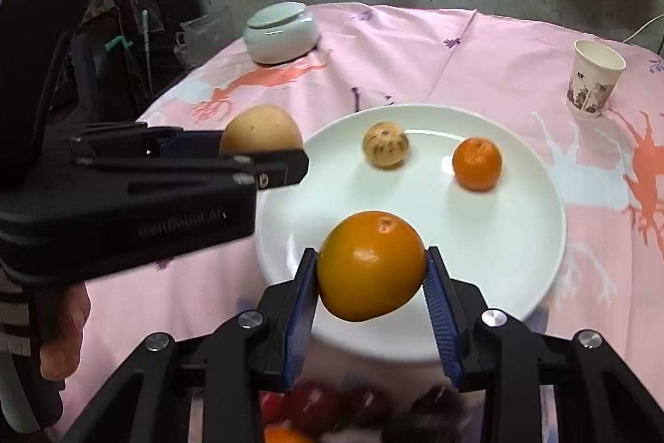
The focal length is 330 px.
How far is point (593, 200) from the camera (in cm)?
26.5
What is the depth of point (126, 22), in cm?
135.5
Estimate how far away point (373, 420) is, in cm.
16.2
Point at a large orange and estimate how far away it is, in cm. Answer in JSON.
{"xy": [371, 266], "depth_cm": 10.0}
